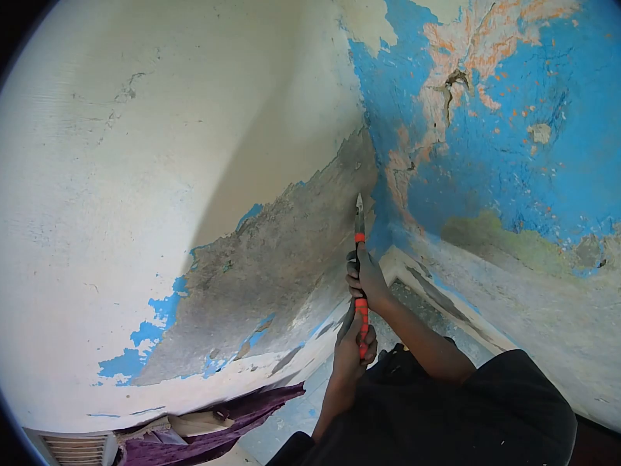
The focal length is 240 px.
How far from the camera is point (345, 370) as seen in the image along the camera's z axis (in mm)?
357

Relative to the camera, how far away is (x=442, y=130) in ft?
0.795

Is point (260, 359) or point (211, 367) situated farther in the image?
point (260, 359)

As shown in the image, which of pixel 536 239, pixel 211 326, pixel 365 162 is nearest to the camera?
pixel 536 239

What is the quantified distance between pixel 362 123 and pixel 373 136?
4.4 centimetres

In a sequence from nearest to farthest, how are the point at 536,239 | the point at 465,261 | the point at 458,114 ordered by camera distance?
the point at 458,114 < the point at 536,239 < the point at 465,261

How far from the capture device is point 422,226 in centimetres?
55.5

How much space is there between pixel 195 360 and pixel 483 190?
587mm

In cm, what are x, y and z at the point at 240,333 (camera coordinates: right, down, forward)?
(-15.7, 21.4, 47.1)

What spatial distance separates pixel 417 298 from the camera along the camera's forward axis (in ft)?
5.675

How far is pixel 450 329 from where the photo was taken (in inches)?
60.68

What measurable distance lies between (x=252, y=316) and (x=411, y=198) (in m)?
0.421

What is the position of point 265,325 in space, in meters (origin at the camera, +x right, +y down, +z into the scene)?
(-0.112, 0.223, 0.544)

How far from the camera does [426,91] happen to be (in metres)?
0.210

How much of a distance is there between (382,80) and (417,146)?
0.380 feet

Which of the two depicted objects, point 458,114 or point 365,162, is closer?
point 458,114

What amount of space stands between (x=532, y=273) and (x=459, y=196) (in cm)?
20.5

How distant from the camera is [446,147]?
0.261 m

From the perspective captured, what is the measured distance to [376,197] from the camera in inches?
22.36

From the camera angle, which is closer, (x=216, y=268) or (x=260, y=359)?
(x=216, y=268)

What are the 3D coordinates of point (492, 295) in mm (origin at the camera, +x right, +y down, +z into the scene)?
(505, 173, 509)

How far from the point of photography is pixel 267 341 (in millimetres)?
613

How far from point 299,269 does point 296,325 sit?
30.3 centimetres
